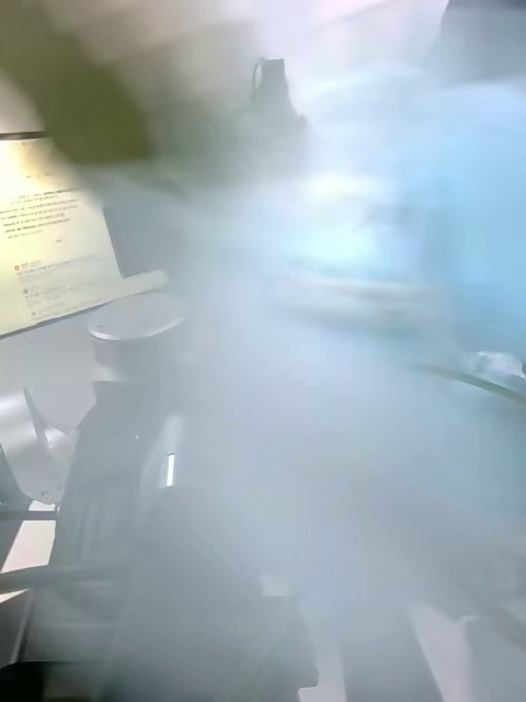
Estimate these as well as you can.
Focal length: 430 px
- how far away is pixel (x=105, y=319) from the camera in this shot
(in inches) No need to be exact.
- 11 in
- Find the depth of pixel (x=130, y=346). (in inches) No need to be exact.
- 10 in
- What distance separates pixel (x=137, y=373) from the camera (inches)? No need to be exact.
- 11 in
